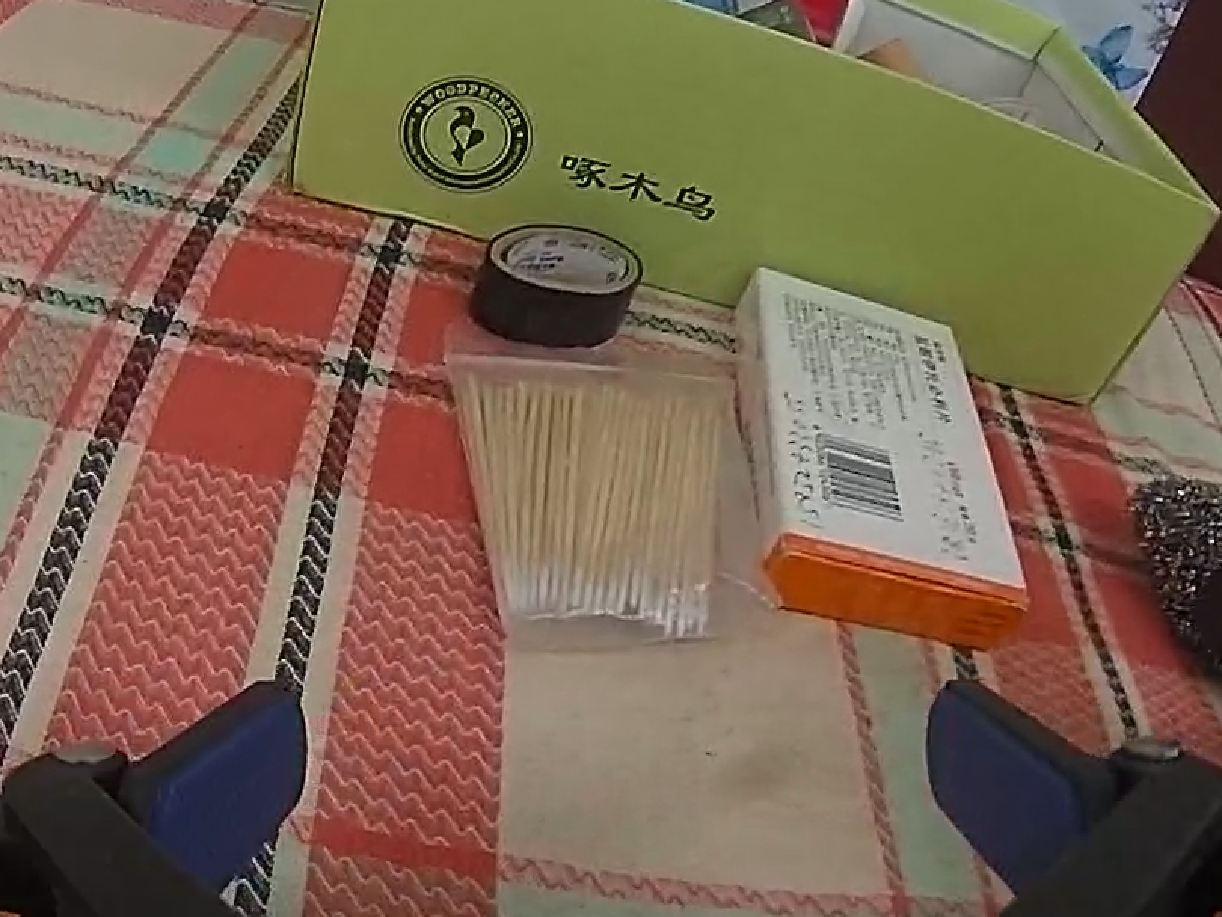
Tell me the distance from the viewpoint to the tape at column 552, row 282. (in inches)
Estimated at 11.2 in.

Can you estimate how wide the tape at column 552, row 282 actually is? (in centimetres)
Looks like 4.0 cm.

